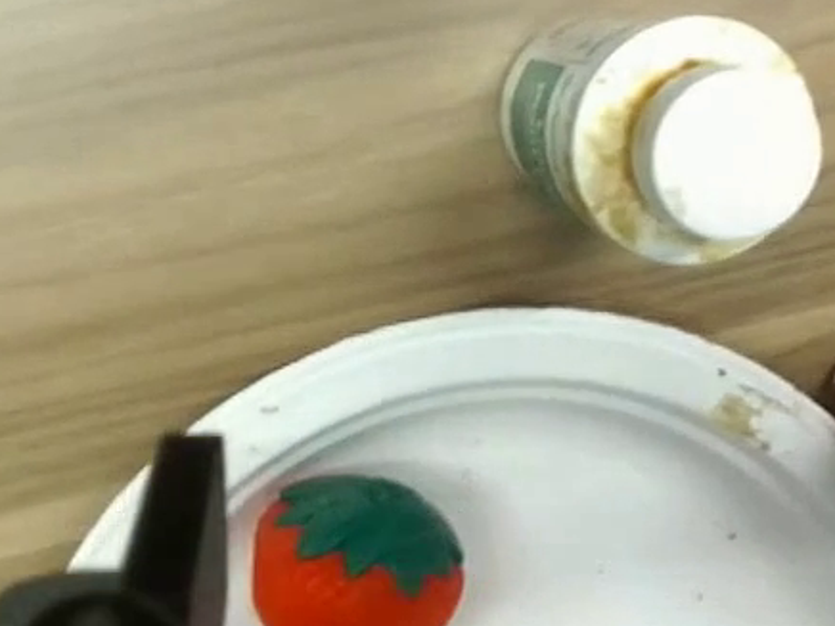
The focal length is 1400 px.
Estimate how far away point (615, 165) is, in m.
0.23
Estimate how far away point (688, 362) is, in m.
0.30
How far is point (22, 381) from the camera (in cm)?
31.5
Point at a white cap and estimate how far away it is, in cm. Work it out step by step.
Position in the image: (730, 123)
Opposite edges: (632, 153), (820, 153)
Size in pixels = 820 - 632 = 188 px
True size ≈ 2.9 cm
Depth = focal length * true size / size in pixels = 1400 * 2.9 / 188 = 21.6 cm
